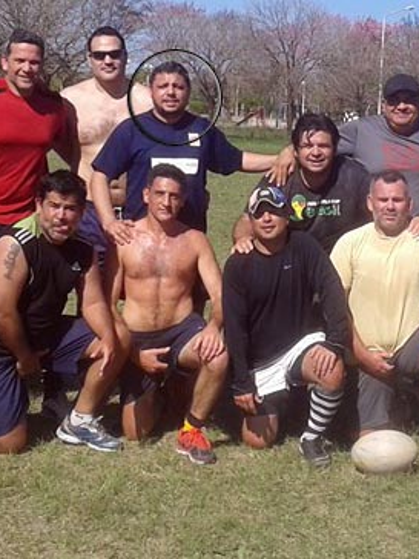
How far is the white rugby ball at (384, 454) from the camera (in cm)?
590.2
